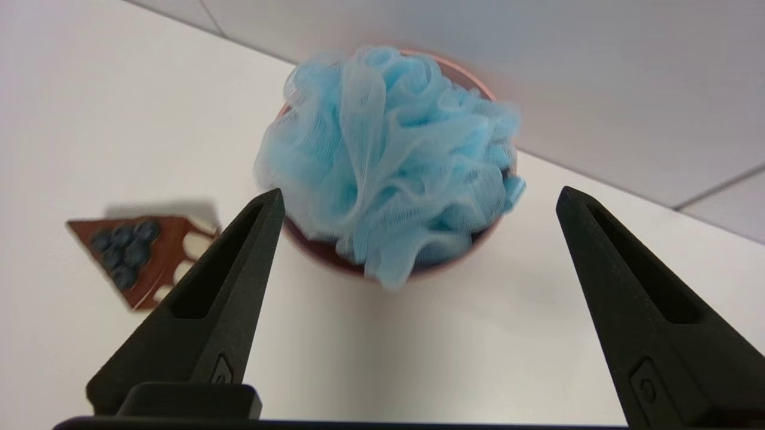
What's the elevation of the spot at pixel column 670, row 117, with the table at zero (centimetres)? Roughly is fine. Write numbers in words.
Nine centimetres.

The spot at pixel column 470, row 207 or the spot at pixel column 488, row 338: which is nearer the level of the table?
The spot at pixel column 488, row 338.

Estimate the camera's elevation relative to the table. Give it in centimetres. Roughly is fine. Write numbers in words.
Twenty-nine centimetres.

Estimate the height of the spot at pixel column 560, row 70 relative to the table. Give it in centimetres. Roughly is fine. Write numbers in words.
Ten centimetres.

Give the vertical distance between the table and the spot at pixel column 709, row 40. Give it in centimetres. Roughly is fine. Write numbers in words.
Fifteen centimetres.

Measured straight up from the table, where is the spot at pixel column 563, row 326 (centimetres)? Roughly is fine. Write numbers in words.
Zero centimetres.

